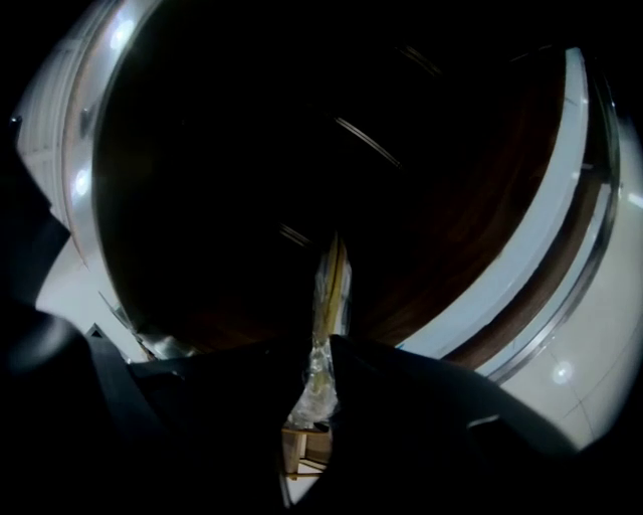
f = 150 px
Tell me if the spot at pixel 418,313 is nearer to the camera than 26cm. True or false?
true

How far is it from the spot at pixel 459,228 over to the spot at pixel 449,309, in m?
0.078m

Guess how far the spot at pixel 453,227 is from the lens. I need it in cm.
12.2cm

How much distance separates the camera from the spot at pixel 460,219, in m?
0.117m

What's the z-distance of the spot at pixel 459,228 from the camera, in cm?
11.5cm

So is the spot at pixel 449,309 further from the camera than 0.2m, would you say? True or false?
false

